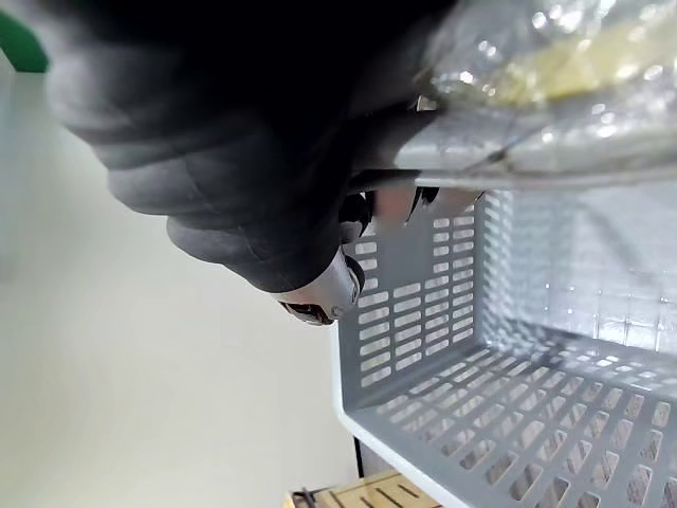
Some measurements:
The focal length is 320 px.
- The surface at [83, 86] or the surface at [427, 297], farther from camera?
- the surface at [427, 297]
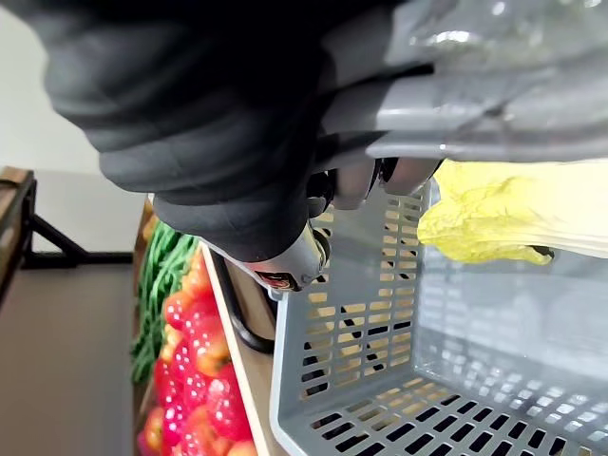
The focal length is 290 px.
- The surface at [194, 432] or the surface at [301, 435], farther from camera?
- the surface at [194, 432]
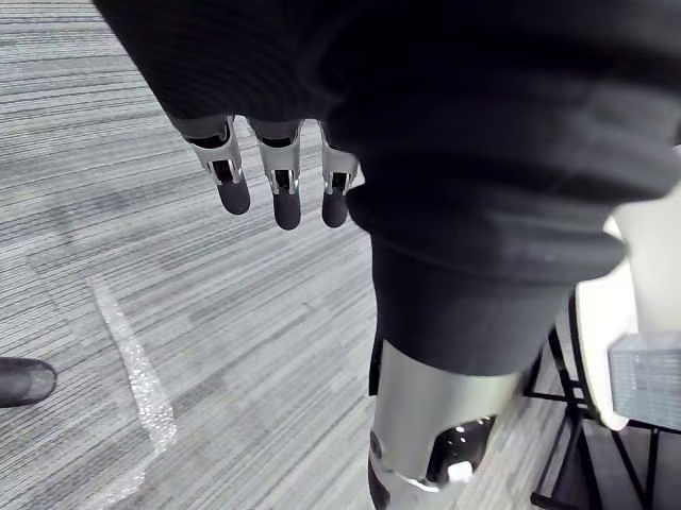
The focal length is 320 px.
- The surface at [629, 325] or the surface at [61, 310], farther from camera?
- the surface at [629, 325]
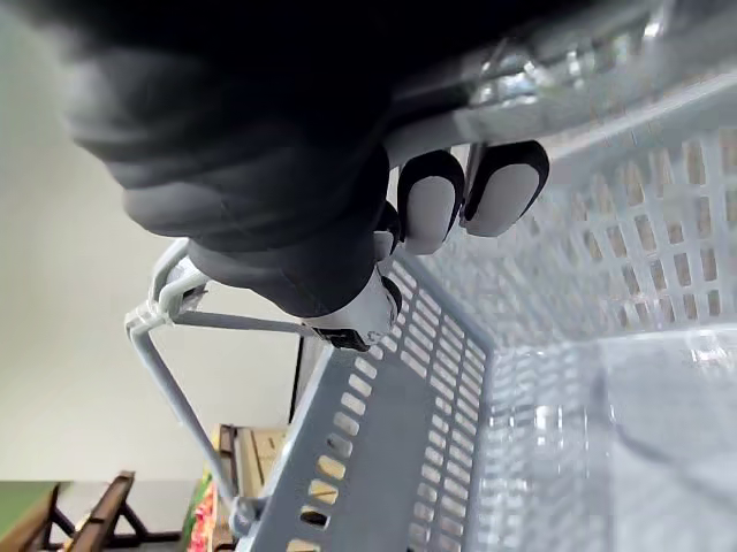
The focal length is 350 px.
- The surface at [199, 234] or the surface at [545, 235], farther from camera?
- the surface at [545, 235]
